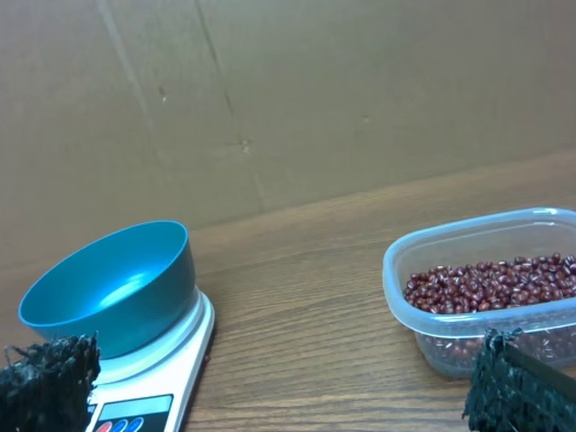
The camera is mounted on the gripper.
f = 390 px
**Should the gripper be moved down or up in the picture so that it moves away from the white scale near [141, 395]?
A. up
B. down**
A

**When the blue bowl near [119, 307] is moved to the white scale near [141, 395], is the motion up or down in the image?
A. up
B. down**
B

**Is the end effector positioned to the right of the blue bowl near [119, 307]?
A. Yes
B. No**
A

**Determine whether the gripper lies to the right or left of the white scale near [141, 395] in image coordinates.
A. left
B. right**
B

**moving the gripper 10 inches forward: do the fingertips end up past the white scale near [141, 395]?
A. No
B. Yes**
B

